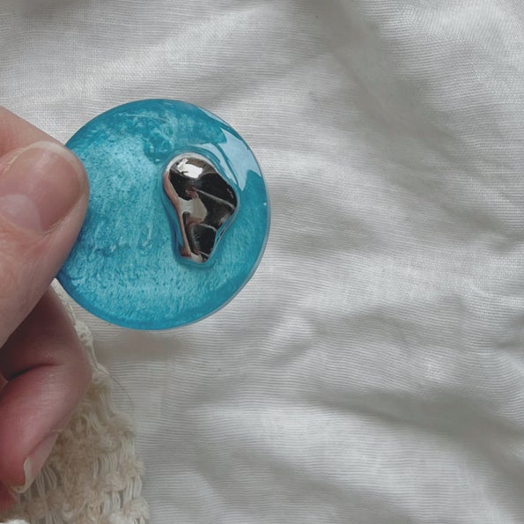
Q: For this image, determine the depth of the turquoise round pendant.
A: 10.9 in
Q: the depth at point (372, 283)?
A: 12.6 in
Q: How far away from the viewer does point (147, 504) sit?
A: 12.4 in
Q: distance point (147, 504) and the turquoise round pendant at pixel (165, 217)
A: 2.8 in
